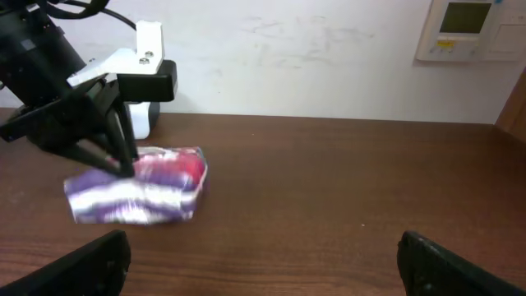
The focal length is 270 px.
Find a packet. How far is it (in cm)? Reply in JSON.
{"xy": [140, 196], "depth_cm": 28.0}
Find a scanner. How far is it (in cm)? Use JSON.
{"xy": [147, 115], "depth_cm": 49.1}
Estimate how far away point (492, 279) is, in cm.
6.1
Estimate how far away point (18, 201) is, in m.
0.35
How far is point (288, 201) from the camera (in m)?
0.37
